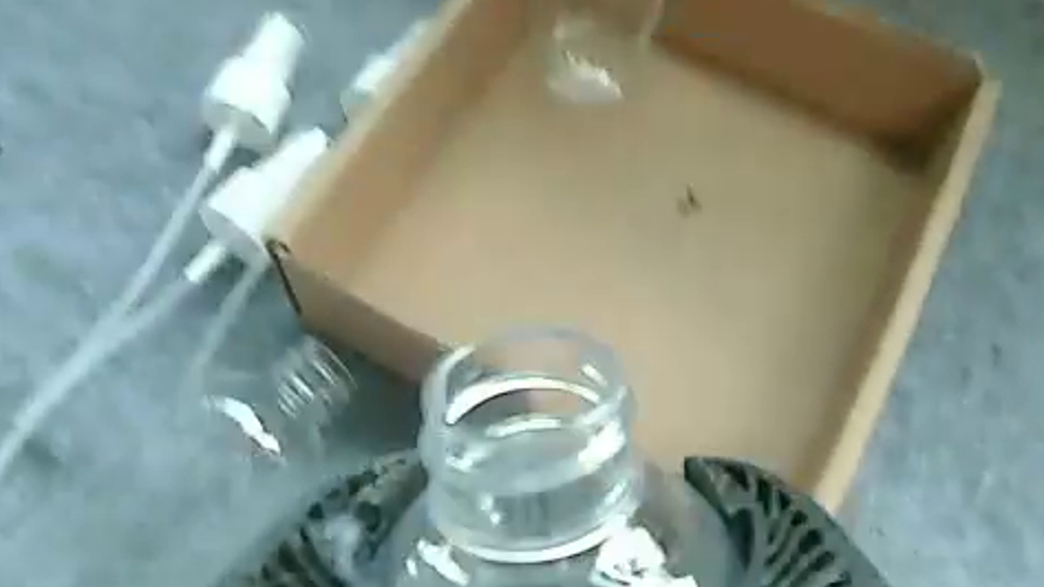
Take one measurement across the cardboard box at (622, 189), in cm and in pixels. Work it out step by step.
True span ~ 15.4 cm
Edge pixels: (383, 94), (918, 307)
Span in pixels = sqrt((918 - 383)**2 + (307 - 94)**2) = 576 px
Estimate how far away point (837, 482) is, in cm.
22.7
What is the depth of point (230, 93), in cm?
29.9
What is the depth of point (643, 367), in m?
0.285
